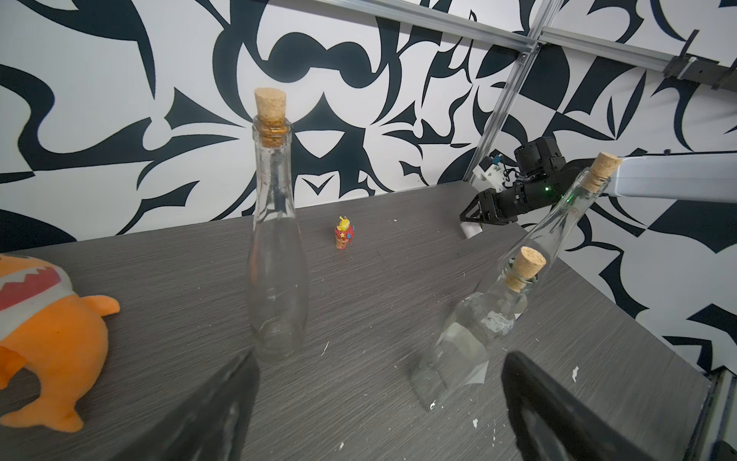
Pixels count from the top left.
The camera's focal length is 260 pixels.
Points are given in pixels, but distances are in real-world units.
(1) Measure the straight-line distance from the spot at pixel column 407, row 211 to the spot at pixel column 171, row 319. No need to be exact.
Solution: 0.55 meters
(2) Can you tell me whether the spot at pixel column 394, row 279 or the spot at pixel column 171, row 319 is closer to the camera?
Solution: the spot at pixel column 171, row 319
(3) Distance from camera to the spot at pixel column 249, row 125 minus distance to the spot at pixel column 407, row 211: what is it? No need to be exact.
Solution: -0.23 meters
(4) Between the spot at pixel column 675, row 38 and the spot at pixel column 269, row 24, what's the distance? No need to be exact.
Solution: 0.79 meters
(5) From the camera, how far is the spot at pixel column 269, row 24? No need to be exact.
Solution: 0.43 meters
